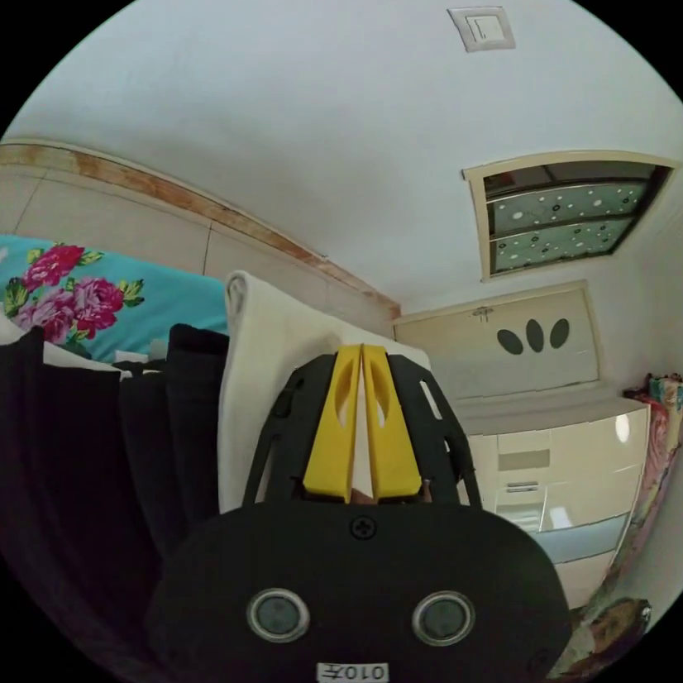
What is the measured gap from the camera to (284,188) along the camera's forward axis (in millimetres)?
1090

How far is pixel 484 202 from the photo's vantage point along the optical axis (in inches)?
43.54

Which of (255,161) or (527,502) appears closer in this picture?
(255,161)

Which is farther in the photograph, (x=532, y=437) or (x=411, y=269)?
(x=411, y=269)

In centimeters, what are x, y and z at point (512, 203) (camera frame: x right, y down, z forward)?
(109.8, -91.6, 111.1)

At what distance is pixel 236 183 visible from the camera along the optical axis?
1011 mm

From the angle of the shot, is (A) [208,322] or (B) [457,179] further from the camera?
(B) [457,179]

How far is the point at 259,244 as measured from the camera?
1.432 m

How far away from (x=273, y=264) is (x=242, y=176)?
624mm

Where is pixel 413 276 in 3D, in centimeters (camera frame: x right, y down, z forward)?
(64.0, -59.0, 199.7)

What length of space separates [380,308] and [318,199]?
1.530 meters

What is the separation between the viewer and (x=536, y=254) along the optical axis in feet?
5.105

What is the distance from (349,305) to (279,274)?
756mm

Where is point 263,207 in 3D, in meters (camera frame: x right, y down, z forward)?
(-0.465, -0.789, 1.205)

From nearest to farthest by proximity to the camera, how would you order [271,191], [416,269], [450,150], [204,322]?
[204,322], [450,150], [271,191], [416,269]

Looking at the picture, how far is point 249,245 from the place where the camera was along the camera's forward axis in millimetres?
1369

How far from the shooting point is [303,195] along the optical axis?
3.771ft

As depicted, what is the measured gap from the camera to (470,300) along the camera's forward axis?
220.6 cm

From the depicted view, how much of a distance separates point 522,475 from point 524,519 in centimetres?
49.0

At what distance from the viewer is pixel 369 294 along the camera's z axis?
91.58 inches

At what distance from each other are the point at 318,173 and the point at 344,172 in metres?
0.129

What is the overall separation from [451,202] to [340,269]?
1.013 m

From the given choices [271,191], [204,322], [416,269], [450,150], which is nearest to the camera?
[204,322]
